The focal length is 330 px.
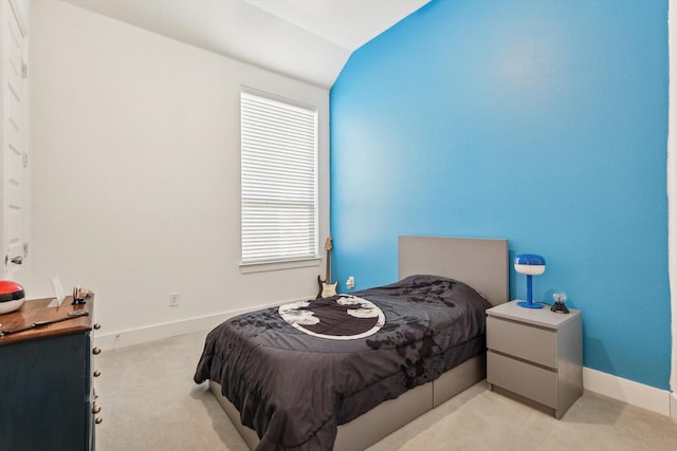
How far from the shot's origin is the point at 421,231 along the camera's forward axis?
327cm

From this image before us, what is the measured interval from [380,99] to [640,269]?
2.75m

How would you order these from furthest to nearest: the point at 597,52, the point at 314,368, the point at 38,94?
1. the point at 38,94
2. the point at 597,52
3. the point at 314,368

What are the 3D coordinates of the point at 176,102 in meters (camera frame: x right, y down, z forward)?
(-1.60, -1.21, 3.22)

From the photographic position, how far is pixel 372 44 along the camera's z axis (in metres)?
3.74

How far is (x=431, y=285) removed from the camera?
2.66 m

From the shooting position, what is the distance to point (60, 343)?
3.61ft

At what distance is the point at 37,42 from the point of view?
2.57 metres

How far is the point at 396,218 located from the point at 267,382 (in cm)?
242

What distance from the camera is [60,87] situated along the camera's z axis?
2668 millimetres

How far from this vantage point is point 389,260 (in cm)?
366

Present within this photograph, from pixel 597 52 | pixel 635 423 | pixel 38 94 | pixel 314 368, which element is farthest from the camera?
pixel 38 94

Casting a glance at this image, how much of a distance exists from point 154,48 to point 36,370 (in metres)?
3.06

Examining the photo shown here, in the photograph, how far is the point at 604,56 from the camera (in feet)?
6.76

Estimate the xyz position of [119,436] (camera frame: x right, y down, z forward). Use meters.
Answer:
(-1.15, 1.11, 1.71)

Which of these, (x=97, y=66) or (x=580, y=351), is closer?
(x=580, y=351)

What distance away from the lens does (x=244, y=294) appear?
12.2 ft

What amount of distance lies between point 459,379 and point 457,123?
210 cm

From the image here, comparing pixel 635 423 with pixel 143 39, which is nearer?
pixel 635 423

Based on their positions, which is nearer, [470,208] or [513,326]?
[513,326]

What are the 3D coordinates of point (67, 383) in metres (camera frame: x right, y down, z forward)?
(-0.91, 0.53, 1.10)

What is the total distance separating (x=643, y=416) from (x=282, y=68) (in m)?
4.29

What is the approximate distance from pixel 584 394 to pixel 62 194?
412 cm
